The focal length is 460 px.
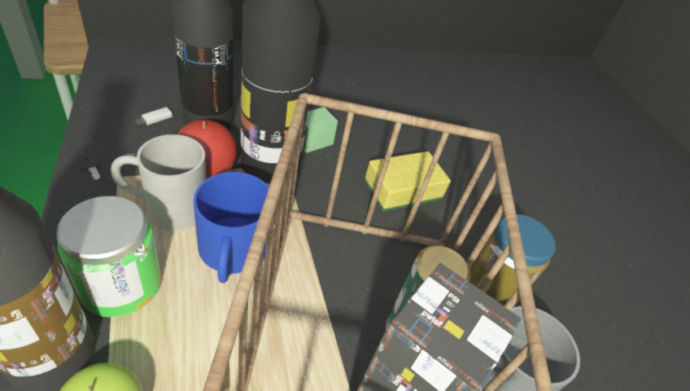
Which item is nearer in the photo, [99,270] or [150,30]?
[99,270]

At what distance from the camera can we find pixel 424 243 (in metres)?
0.623

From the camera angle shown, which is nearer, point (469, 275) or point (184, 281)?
point (469, 275)

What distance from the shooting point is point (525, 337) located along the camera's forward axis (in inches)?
20.71

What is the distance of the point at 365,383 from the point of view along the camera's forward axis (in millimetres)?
369

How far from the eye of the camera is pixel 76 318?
1.337 feet

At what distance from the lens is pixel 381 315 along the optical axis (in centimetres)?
54.3

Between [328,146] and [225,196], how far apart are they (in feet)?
0.731

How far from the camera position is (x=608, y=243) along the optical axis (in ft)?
2.272

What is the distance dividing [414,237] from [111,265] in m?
0.364

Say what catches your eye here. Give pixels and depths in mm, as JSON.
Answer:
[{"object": "mug", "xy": [167, 190], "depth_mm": 523}, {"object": "block", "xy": [319, 129], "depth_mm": 700}, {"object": "sponge", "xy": [406, 181], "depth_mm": 651}]

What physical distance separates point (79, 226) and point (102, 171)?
8.47 inches

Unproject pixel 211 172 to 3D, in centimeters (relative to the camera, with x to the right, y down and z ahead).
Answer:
(-17.4, -3.0, 60.6)

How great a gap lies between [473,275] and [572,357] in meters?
0.129

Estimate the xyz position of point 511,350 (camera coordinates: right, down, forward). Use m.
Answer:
(0.192, 0.179, 0.535)

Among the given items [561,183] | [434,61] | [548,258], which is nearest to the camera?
[548,258]

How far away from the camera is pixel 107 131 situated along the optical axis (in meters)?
0.677

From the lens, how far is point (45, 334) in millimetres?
372
